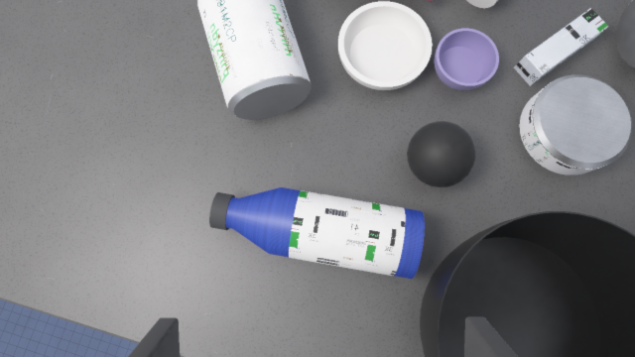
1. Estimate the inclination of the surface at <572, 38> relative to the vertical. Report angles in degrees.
Around 90 deg.
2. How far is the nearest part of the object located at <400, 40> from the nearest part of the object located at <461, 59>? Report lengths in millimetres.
Around 4 mm.
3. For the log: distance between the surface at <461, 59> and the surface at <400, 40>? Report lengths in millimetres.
Around 61 mm.
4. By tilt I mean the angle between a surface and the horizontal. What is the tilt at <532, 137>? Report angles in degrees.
Around 89 deg.
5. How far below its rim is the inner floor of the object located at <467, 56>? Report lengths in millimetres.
Around 20 mm.
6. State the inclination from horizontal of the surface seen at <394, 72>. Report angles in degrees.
Around 0 deg.
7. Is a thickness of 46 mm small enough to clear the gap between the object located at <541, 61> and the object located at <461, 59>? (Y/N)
N.
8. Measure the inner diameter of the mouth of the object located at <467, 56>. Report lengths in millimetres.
Around 52 mm.
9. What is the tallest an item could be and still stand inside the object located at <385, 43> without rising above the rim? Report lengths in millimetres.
Around 19 mm.
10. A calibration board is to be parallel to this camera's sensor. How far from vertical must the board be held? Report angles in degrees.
Around 78 deg.
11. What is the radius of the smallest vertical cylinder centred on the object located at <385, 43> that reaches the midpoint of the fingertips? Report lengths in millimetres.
Around 236 mm.
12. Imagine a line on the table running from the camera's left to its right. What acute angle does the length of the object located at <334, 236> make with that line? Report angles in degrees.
Around 10 deg.
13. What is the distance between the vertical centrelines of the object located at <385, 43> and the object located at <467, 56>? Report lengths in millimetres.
Around 75 mm.
